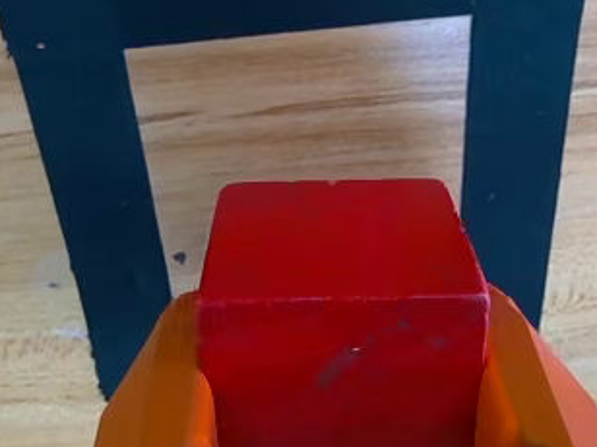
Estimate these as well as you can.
What distance is the red cube @ x=338, y=326 from the camera at? Answer: About 4.1 inches.
What distance is the tape square @ x=80, y=113 from the camera at? Answer: About 5.7 inches.
What distance is point x=111, y=126 from the camera at? Answer: About 5.7 inches.
What distance is point x=359, y=157 from the camera at? Answer: About 5.9 inches.
What distance is point x=142, y=382 from the camera at? Answer: About 4.3 inches.
